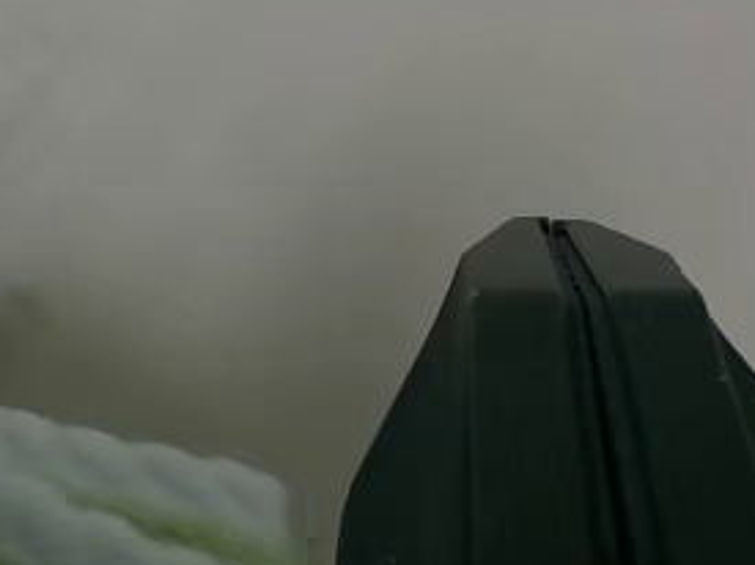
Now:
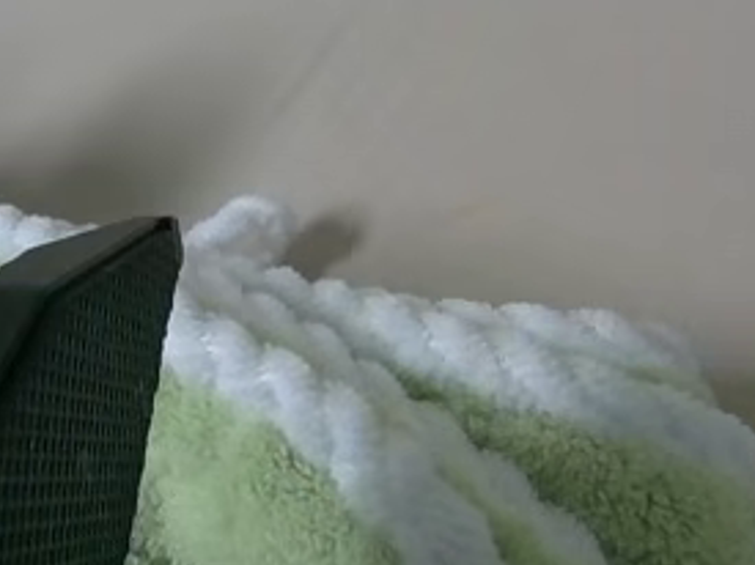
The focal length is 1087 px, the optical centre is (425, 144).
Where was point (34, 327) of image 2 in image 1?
on the gripper
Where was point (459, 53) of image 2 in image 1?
[111, 121]
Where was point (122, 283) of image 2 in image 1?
on the gripper
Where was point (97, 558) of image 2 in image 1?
on the gripper
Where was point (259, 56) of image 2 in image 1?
out of view
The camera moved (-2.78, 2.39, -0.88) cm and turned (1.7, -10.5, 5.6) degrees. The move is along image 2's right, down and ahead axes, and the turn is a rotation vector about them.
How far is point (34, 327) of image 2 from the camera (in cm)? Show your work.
Same point in image 1: it moves with the camera, so can't triangulate
Depth by eye ≈ 7.2 cm
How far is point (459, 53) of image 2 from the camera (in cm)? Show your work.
Same point in image 1: (111, 121)
Lens distortion: small
With the camera's turn undone = (111, 121) rotated by (-1.7, 10.5, -5.6) degrees = (319, 174)
Disparity in x = 319 − 459 = -140 px
Pixels from centre = 319 − 425 = -106 px
Depth = (focal length × move right − pixels from centre × move ahead) ÷ disparity = (1087 × (-2.78) − (-106) × (-0.88)) ÷ (-140) = (-3021.86 − 93.28) ÷ (-140) = -3115.14 ÷ (-140) = 22.3 cm
